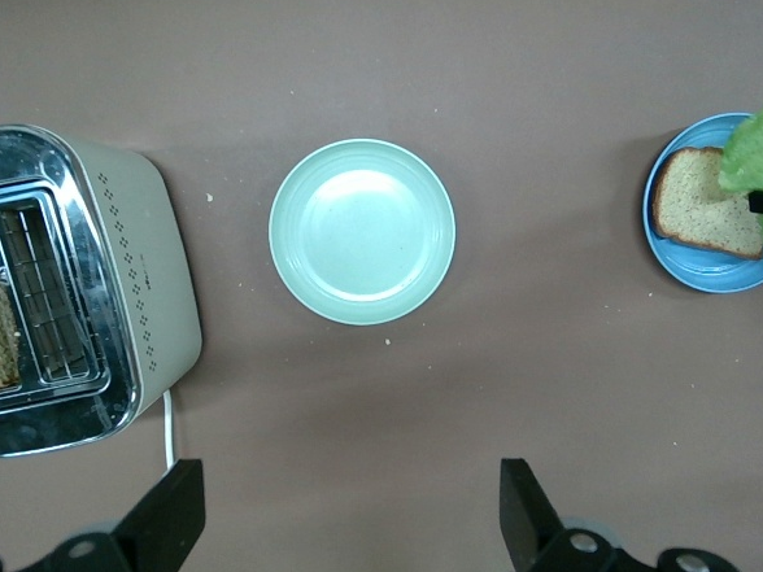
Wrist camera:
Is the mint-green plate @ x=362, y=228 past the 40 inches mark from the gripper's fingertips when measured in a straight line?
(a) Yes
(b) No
b
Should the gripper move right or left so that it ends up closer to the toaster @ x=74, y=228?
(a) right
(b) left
b
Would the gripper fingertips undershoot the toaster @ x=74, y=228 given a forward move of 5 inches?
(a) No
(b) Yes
b
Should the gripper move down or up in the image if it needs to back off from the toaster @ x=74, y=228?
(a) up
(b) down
b
